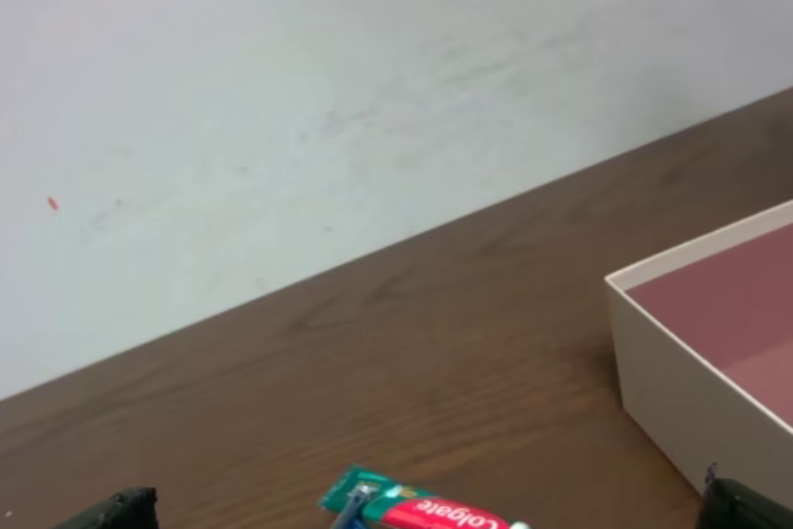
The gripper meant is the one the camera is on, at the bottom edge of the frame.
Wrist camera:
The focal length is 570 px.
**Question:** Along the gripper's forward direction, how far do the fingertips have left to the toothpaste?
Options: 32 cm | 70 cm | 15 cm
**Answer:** 15 cm

